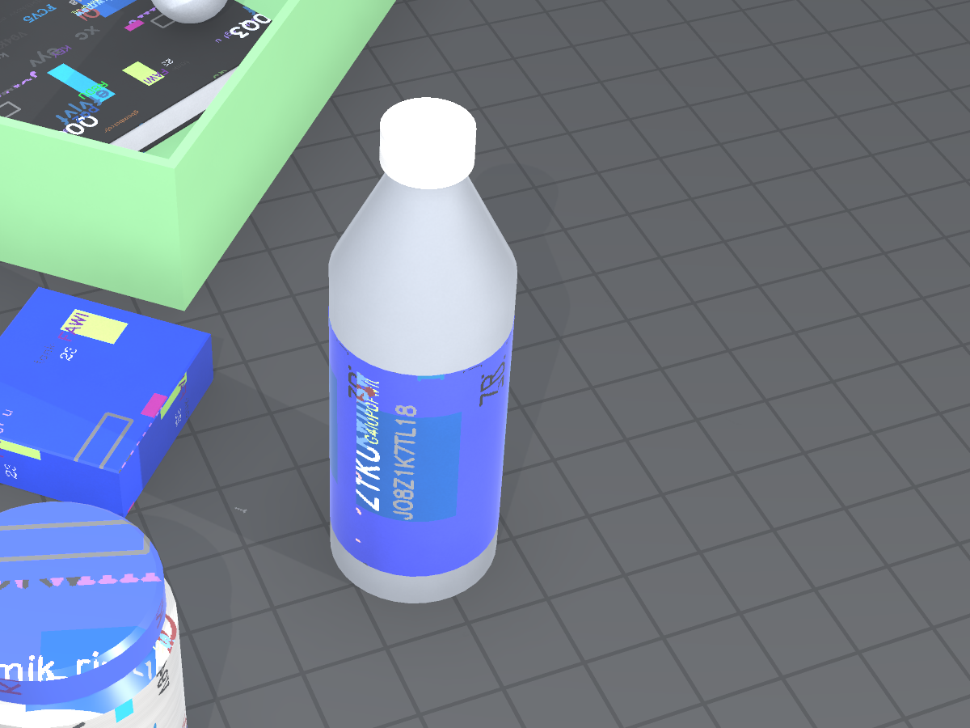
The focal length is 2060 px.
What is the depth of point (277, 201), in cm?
91.5
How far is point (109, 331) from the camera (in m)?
0.81
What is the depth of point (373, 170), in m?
0.93
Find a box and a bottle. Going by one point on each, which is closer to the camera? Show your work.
Box: at (94, 398), depth ~ 78.3 cm
Bottle: at (419, 366), depth ~ 66.9 cm
Comparison: 66.9 < 78.3
Answer: bottle
